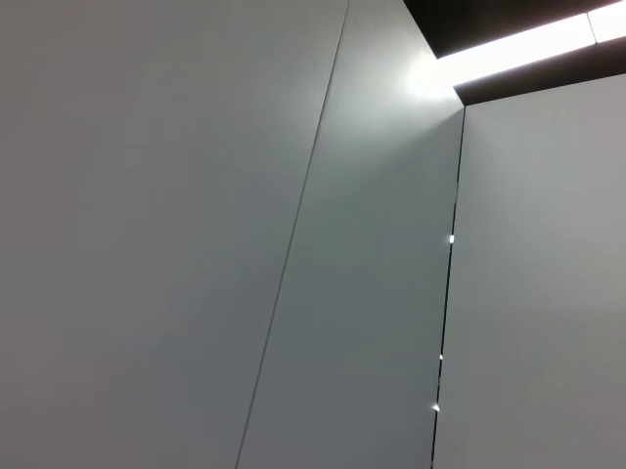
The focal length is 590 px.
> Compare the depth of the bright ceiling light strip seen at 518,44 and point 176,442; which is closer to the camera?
point 176,442
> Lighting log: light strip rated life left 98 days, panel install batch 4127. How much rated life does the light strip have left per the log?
The light strip has 98 days of rated life left.
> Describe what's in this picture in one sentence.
An upward-tilted view of plain grey wall panels with thin seams between them, and a bright light strip against a dark area at the top right.
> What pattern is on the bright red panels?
None, the panels are plain grey
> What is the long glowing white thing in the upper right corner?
A light strip
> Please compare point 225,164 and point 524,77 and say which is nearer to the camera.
point 225,164
